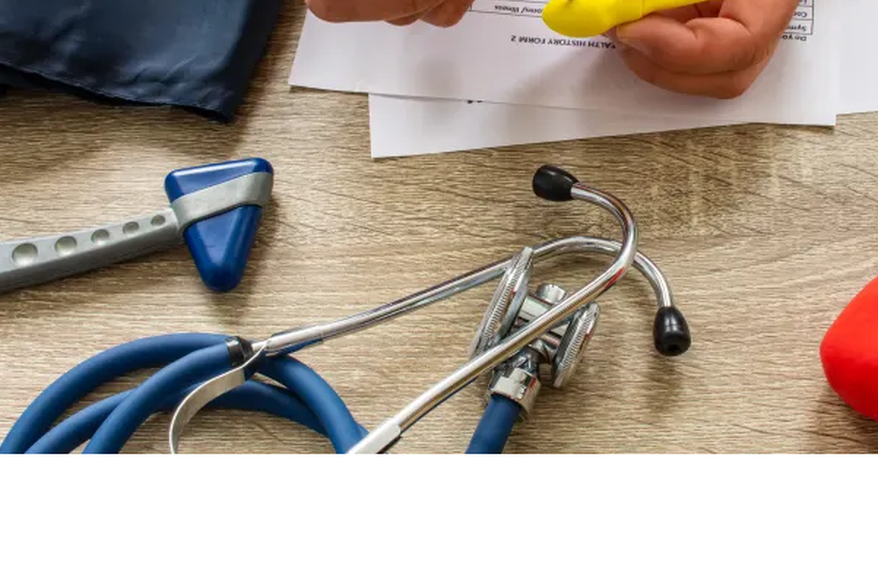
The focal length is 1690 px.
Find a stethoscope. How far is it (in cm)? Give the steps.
Location: (303, 399)
Edge pixels: (5, 440), (665, 288)
Size in the image = √((665 - 5)² + (440 - 288)²) = 677 px
Physical size ≈ 22.5 cm
Distance = focal length × physical size / size in the image = 1690 × 22.5 / 677 = 56.2 cm
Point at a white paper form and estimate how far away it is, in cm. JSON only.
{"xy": [850, 25], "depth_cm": 64.8}
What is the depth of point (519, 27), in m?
0.658
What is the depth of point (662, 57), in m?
0.615
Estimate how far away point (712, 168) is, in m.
0.617
